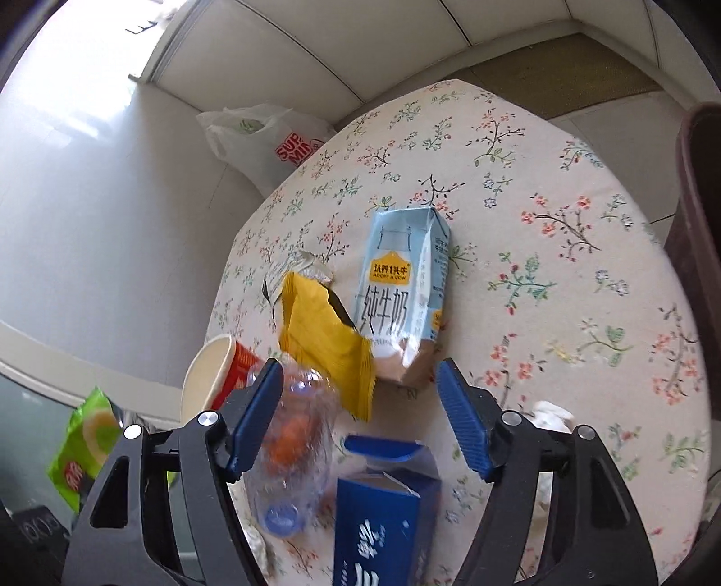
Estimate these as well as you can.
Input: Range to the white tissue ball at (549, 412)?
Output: Around 12cm.
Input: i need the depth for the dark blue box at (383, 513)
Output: Close to 12cm.
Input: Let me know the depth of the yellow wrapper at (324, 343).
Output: I'd say 16cm.
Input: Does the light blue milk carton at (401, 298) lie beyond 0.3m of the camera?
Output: Nope
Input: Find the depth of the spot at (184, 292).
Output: About 59cm.
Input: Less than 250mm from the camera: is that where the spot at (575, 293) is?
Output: Yep
